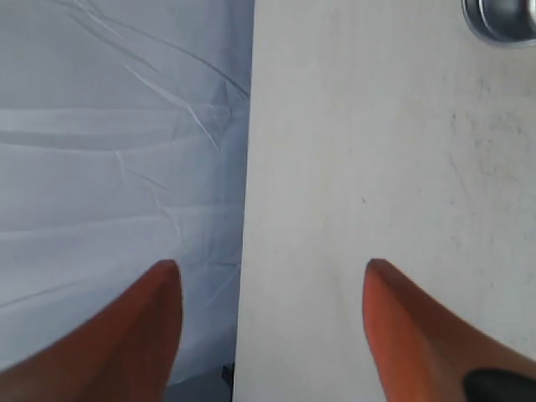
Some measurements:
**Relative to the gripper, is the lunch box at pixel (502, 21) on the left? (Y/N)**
N

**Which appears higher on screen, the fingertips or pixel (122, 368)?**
the fingertips

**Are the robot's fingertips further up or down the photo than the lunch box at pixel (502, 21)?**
down

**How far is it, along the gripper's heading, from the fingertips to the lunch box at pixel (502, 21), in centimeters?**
about 17.4 cm

